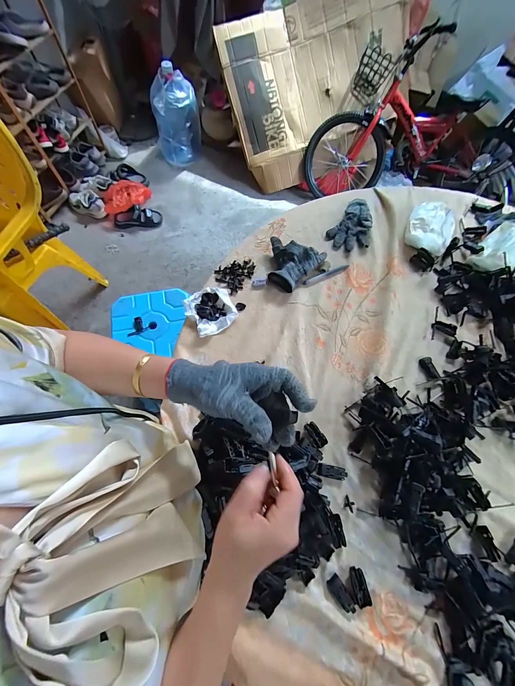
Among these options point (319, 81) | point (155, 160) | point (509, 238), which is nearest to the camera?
point (509, 238)

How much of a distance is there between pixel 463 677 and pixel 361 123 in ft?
7.643

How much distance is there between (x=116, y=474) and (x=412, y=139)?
2351 millimetres

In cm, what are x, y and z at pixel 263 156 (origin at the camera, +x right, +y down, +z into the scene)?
(3.8, -125.9, 185.8)

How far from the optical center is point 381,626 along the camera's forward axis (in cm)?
41.0

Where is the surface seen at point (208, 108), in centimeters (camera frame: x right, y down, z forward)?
(-36.5, -174.2, 204.3)

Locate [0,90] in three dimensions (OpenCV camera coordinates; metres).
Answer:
(-1.287, -1.267, 1.378)

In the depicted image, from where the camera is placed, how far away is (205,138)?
223.2 centimetres

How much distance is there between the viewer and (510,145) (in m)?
1.817

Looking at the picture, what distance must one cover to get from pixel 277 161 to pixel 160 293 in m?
1.467

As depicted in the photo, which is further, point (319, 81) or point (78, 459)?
point (319, 81)

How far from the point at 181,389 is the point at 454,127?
2.658 m

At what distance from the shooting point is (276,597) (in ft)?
1.320

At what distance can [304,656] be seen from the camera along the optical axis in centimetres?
39.5

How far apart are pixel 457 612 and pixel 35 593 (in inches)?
21.92

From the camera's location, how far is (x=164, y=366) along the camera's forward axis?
0.324 metres

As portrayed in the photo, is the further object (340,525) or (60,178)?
(60,178)

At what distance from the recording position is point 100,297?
1.619m

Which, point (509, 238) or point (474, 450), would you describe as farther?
point (509, 238)

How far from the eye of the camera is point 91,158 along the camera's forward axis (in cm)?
198.2

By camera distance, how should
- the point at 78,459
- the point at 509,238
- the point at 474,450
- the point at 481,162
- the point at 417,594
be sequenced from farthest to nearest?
the point at 481,162
the point at 509,238
the point at 474,450
the point at 417,594
the point at 78,459

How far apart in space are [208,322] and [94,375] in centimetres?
28.6

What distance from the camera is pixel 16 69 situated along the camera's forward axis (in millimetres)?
1637
